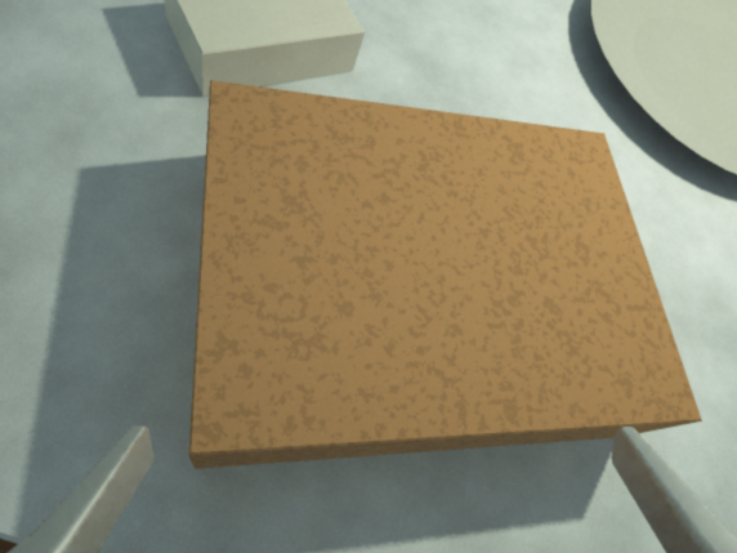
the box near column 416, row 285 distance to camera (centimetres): 22
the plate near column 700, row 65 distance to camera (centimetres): 45
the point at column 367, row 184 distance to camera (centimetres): 23
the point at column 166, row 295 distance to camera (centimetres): 25
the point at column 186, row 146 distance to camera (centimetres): 28
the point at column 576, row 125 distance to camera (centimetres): 38
